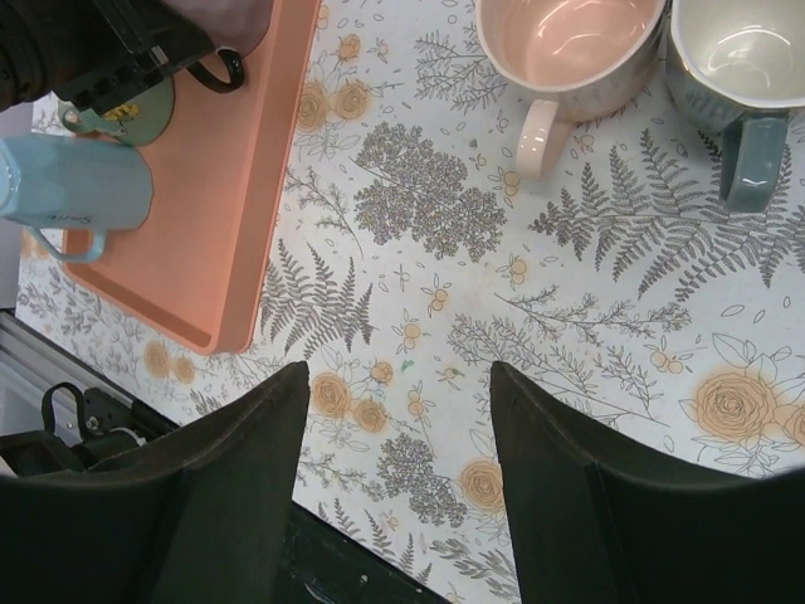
Prompt: left shift needed to align gripper with the light blue mug at column 59, row 181? Answer yes or no.
Response: yes

Prompt: fingertips to the light blue mug at column 59, row 181, forward component along the gripper's axis only? I need it in centimetres. Roughly is fine. Just the number.
Response: 25

